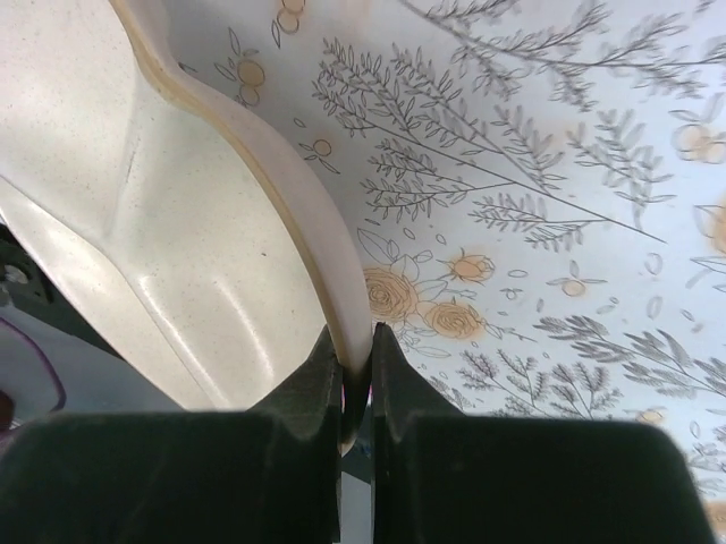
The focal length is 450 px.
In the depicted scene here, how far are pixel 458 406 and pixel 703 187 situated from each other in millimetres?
186

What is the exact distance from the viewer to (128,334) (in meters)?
0.227

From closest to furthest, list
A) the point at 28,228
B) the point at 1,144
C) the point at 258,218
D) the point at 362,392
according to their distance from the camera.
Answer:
the point at 362,392, the point at 258,218, the point at 1,144, the point at 28,228

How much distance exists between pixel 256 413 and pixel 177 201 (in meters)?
0.167

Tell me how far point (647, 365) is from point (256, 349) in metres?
0.190

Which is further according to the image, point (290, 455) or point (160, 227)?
point (160, 227)

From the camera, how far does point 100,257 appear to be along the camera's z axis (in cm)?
22.0

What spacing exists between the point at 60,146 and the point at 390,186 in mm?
144

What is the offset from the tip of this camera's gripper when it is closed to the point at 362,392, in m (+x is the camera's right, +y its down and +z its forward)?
(0.001, 0.011, -0.033)

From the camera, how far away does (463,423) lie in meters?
0.034

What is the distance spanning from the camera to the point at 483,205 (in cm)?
19.4

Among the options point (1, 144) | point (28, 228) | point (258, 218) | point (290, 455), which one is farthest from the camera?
point (28, 228)

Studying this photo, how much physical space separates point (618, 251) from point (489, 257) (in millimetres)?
54

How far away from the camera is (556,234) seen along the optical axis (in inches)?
7.53

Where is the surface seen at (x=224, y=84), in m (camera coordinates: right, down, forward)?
(-0.062, -0.086, 0.197)

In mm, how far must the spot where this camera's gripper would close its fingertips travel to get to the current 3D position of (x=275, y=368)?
57

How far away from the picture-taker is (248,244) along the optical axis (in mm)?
173

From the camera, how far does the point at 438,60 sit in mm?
162

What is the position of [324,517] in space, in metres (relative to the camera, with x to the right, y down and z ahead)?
(-0.006, 0.036, 0.066)

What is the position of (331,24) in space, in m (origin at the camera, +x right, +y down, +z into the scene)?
(-0.012, -0.095, 0.166)

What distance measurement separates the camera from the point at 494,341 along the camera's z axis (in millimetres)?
244

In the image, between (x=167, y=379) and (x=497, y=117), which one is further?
(x=167, y=379)

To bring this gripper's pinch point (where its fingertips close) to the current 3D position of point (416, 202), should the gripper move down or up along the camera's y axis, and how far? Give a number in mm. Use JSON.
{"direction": "up", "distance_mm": 53}

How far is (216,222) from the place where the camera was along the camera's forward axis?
17.8 centimetres

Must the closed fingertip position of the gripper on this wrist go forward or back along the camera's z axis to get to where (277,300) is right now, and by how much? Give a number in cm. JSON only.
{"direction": "forward", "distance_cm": 2.6}

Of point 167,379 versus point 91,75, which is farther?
point 167,379
